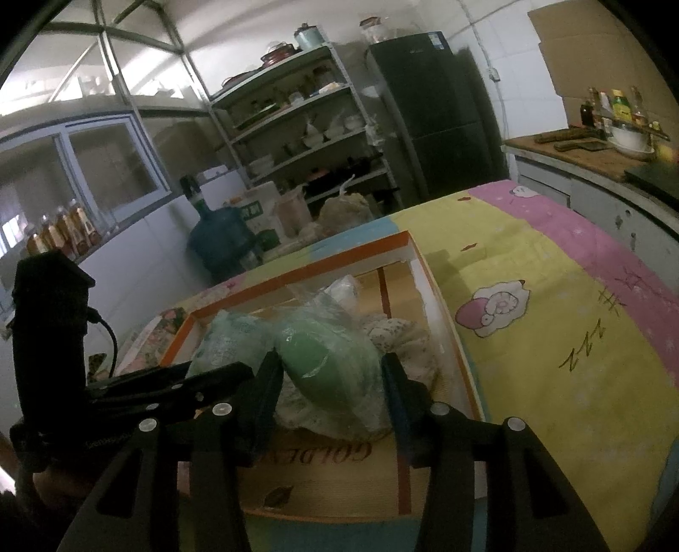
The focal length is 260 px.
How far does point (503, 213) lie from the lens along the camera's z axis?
0.25 m

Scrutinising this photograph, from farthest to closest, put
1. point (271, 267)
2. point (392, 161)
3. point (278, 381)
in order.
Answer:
point (392, 161)
point (271, 267)
point (278, 381)

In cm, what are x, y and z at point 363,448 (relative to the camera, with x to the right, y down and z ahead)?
(1.7, 8.9, 12.6)

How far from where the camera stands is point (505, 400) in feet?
0.36

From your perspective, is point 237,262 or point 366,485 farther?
point 237,262

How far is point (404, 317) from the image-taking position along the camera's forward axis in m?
0.20

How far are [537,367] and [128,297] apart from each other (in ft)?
3.03

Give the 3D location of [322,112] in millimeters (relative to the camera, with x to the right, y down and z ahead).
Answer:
(-87, -1337, 1653)

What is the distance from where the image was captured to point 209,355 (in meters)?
0.16

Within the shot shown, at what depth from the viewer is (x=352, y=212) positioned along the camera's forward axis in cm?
102.9

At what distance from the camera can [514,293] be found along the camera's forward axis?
0.529 feet

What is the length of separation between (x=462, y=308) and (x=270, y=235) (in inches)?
46.82

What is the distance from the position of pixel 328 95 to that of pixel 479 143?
110.5 cm

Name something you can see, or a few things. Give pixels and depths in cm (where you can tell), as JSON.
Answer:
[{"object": "water jug", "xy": [220, 238]}, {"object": "clear plastic bag", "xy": [323, 361]}, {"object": "pastel cartoon bedsheet", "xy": [551, 323], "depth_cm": 12.6}]

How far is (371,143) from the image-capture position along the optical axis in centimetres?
158.4

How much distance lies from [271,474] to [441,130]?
1.85 meters

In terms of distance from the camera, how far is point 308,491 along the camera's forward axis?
0.12m

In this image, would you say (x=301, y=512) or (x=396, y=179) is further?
(x=396, y=179)
